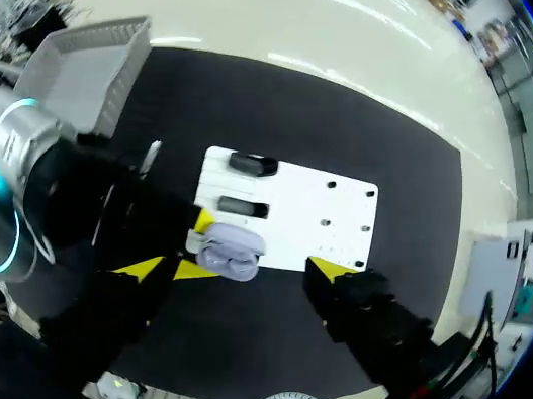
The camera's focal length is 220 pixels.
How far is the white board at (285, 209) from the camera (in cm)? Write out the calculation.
True size ≈ 15.6 cm
Edges: (272, 267), (296, 164)
Size in pixels = √((296 - 272)² + (267 - 164)²) = 106 px
Depth = focal length × true size / size in pixels = 220 × 15.6 / 106 = 32.4 cm
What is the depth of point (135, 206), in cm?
16.9
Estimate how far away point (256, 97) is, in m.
0.332
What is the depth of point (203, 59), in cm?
33.8
